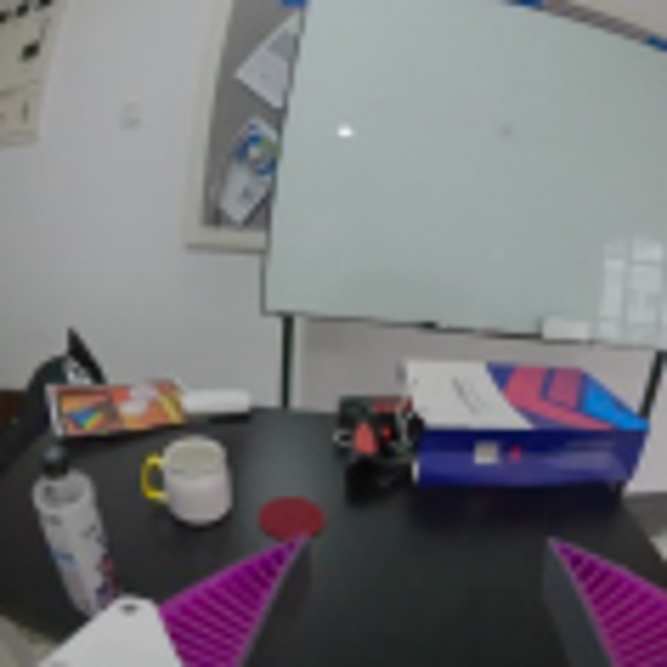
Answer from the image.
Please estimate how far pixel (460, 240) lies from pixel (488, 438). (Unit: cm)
57.1 centimeters.
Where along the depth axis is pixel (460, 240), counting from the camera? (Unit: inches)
44.6 inches.
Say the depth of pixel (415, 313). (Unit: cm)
116.9 centimeters.
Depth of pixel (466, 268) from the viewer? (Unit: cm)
114.3 centimeters.
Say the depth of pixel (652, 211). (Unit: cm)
108.3 centimeters.
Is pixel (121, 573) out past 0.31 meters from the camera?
Yes.
